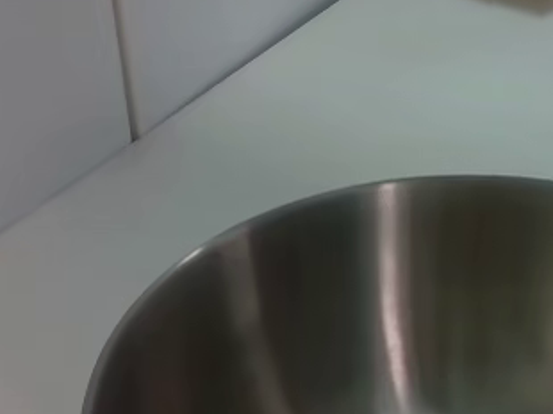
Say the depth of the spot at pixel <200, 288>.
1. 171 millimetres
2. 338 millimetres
2. 338 millimetres
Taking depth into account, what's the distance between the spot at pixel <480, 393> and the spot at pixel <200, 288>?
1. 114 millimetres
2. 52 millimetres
1. 114 millimetres
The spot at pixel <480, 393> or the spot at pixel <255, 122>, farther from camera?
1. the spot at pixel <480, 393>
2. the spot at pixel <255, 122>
2. the spot at pixel <255, 122>
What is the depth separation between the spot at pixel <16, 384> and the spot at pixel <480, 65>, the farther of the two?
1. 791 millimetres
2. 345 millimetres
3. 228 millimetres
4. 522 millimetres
3. 228 millimetres
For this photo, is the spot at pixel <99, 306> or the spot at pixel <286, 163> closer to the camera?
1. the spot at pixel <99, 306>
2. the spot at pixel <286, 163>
1. the spot at pixel <99, 306>
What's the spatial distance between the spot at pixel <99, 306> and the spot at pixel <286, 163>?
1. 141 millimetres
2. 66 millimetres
1. 141 millimetres
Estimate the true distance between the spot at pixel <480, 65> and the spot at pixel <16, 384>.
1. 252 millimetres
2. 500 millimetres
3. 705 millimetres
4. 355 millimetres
4. 355 millimetres
